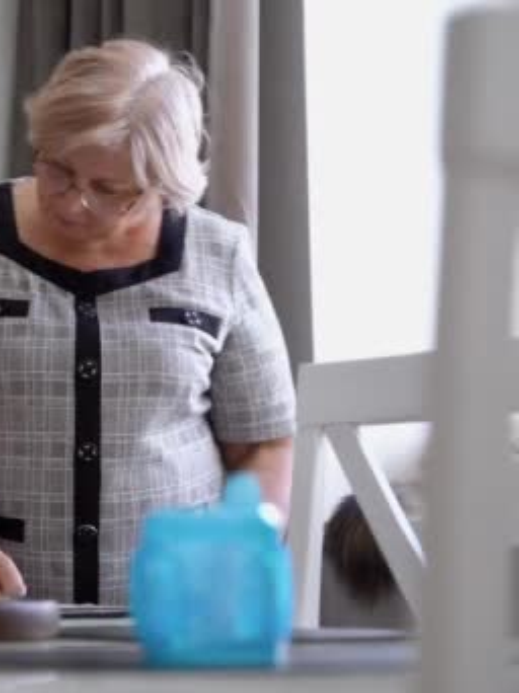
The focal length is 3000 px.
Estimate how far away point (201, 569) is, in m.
2.155
